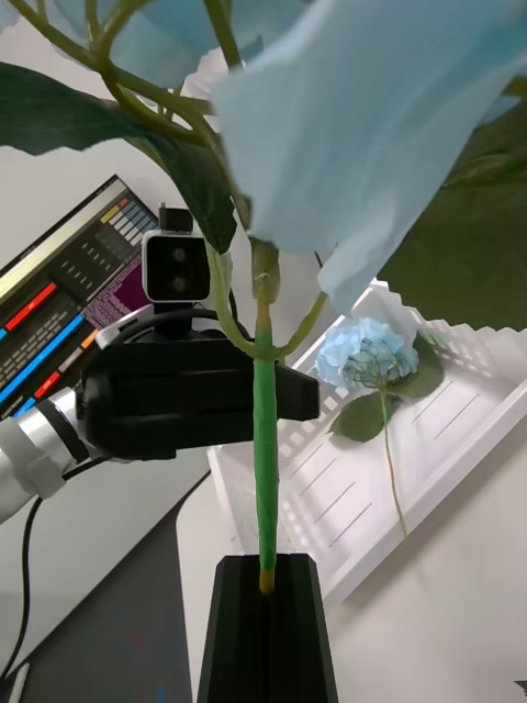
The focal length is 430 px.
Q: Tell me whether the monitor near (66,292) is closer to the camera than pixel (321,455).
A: no
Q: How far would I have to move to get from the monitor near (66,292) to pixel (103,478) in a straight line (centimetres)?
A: 100.2 centimetres
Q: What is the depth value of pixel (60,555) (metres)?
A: 2.242 metres
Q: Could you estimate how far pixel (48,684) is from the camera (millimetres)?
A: 2061 millimetres
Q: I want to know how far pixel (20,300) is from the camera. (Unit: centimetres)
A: 162.8 centimetres
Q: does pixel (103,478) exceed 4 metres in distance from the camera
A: no
